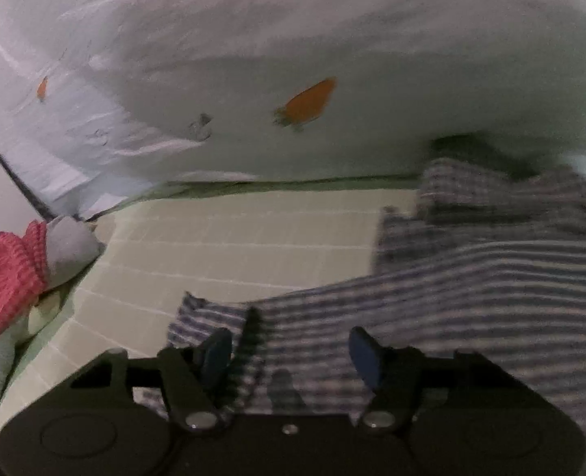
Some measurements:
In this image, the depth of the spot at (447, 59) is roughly 17.6 cm.
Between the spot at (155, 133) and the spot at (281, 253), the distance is 22.6 cm.
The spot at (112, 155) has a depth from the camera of 39.3 cm.
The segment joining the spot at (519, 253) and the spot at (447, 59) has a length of 15.0 cm.
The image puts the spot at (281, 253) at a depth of 27.7 cm.
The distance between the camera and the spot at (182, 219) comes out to 38.1 cm.
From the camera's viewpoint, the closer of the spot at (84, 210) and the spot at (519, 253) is the spot at (519, 253).
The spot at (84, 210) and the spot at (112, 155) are 22.8 cm apart.
